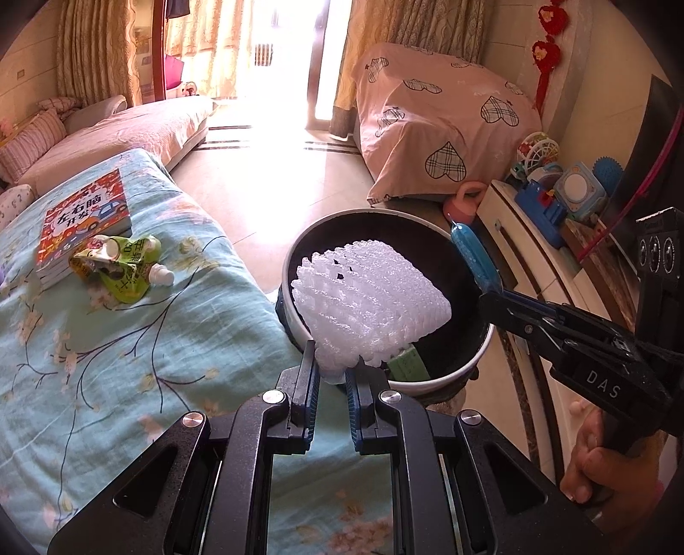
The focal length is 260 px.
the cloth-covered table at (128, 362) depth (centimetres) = 16.9
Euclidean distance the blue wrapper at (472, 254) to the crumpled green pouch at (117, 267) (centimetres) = 30.5
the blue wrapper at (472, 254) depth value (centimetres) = 13.9
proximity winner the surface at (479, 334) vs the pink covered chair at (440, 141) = surface at (479, 334)
